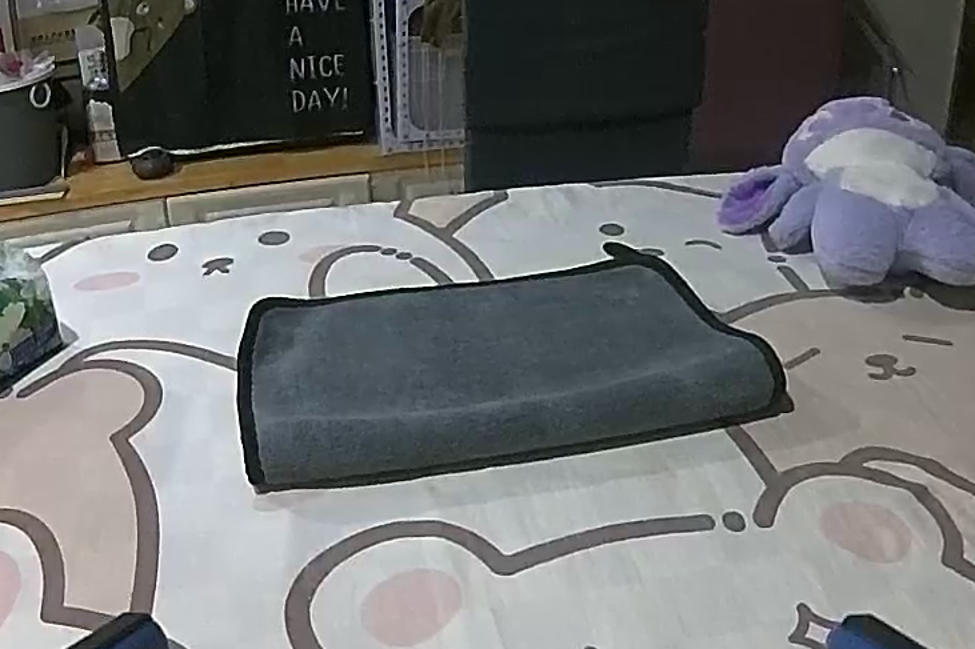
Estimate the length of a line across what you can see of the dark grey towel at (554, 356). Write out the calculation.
Real size: about 30.1 cm
Endpoints: (239, 403), (735, 330)
Size in pixels = sqrt((735 - 239)^2 + (403 - 330)^2) = 501 px
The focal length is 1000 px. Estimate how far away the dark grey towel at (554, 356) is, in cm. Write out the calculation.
Distance = focal length * real size / size in pixels = 1000 * 30.1 / 501 = 60.1 cm
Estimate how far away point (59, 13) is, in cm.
229.6
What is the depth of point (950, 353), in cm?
61.7
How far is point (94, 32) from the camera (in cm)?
219.6
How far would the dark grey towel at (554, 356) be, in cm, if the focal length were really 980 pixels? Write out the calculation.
Distance = focal length * real size / size in pixels = 980 * 30.1 / 501 = 58.9 cm
